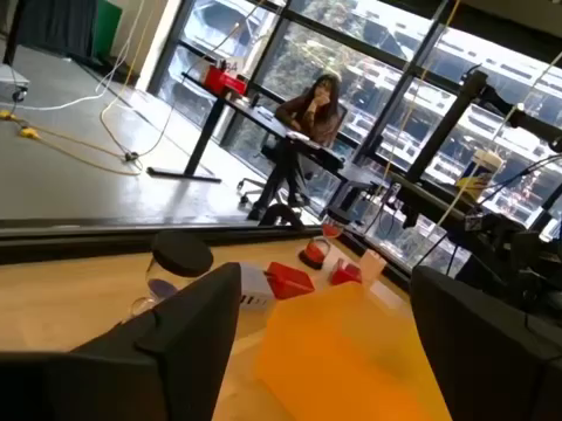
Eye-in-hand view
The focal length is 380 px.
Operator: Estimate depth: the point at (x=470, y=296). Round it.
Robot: 8 cm
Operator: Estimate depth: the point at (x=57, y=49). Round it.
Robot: 435 cm
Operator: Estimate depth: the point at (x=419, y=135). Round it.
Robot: 346 cm
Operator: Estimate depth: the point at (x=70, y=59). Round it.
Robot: 452 cm
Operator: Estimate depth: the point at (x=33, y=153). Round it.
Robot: 227 cm
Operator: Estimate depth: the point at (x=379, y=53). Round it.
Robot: 364 cm
